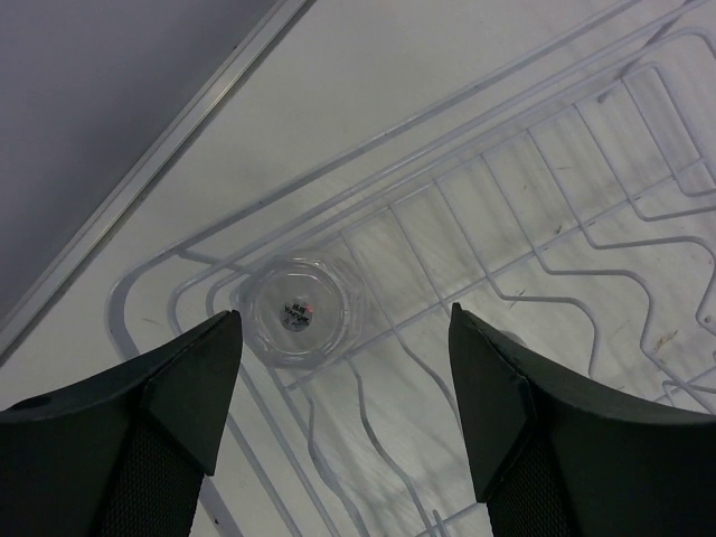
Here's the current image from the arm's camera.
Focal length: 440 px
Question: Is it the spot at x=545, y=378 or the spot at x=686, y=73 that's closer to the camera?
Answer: The spot at x=545, y=378.

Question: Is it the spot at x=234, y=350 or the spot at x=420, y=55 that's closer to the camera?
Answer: The spot at x=234, y=350.

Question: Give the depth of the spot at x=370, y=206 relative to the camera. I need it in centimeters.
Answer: Around 26.3 cm.

